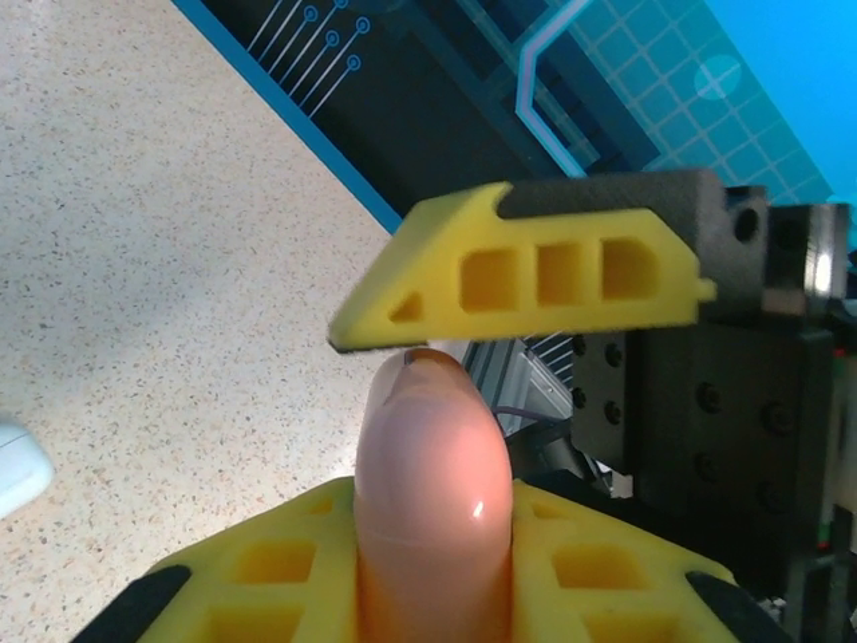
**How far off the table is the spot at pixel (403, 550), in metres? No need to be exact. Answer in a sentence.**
It's 0.29 m up.

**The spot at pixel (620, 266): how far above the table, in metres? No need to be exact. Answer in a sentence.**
Its height is 0.32 m.

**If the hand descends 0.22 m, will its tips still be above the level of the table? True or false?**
true

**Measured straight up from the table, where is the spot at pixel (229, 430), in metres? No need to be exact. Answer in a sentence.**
It's 0.00 m up.

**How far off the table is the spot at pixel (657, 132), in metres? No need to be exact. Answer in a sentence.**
Its height is 0.30 m.

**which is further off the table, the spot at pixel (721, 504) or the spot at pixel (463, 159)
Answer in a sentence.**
It's the spot at pixel (721, 504).

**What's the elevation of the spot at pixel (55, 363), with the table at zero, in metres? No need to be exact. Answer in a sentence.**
It's 0.00 m up.

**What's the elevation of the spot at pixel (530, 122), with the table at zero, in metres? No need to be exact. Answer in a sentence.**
It's 0.20 m up.

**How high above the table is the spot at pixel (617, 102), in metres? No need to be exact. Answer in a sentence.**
Its height is 0.29 m.

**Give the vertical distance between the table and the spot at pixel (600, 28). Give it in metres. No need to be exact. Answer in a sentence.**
It's 0.32 m up.

